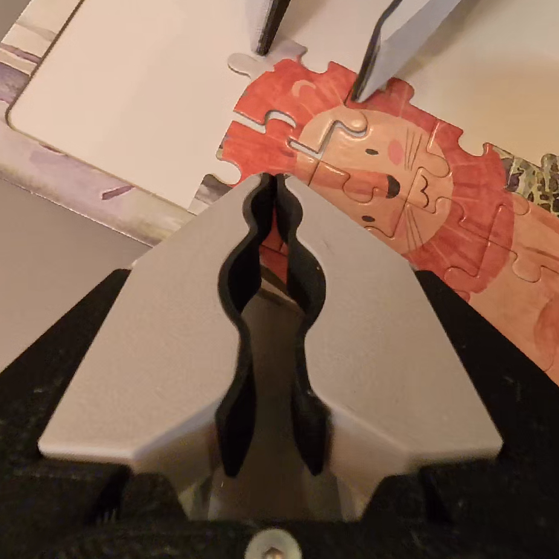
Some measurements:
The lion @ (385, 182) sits 0.160 meters from the camera.
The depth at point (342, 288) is 0.092 meters.
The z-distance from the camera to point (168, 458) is 0.068 meters.
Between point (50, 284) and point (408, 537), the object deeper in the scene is point (50, 284).
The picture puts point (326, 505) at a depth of 0.143 meters.
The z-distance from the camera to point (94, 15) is 0.152 meters.
